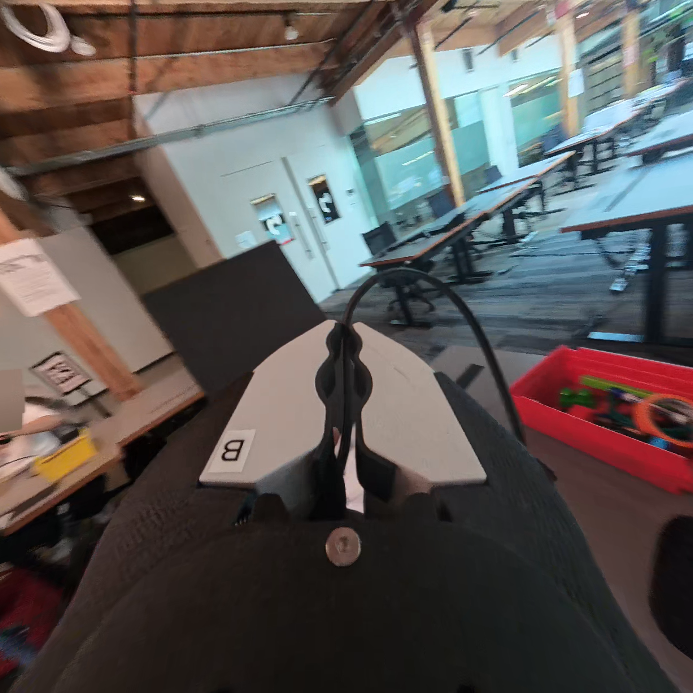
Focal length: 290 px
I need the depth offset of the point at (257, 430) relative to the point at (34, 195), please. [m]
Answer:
-4.24 m
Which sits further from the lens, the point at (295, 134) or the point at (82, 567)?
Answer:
The point at (295, 134)
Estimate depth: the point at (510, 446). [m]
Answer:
0.07 m
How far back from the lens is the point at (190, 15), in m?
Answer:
2.87 m
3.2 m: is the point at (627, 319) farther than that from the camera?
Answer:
No
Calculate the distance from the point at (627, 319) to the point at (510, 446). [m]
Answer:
2.56 m
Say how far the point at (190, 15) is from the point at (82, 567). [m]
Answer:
4.78 m
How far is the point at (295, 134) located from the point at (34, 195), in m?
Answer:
4.03 m
